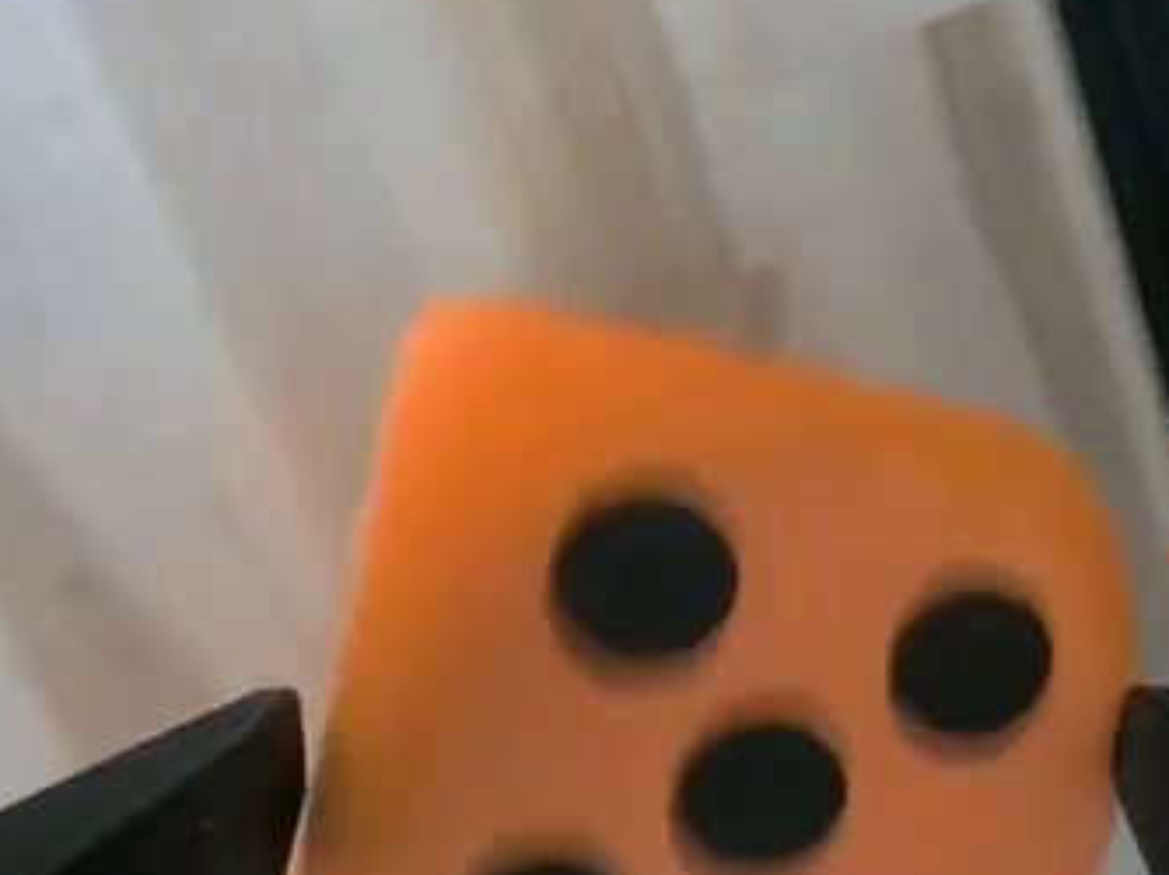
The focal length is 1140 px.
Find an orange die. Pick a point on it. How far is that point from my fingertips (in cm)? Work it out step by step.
Where the fingertips would meet: at (720, 729), depth ≈ 11.0 cm
Orange die: at (712, 820), depth ≈ 10.5 cm
Forward = object depth - fingertip depth = 10.5 - 11.0 = -0.5 cm
Right of the fingertips ≈ -0.1 cm
Down from the fingertips ≈ 0.8 cm
Straight-line distance = √(forward² + right² + down²) = √((-0.5)² + (-0.1)² + 0.8²) = 0.9 cm
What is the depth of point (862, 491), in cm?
10.2
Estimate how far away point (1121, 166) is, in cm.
18.8
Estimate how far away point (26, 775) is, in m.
0.167
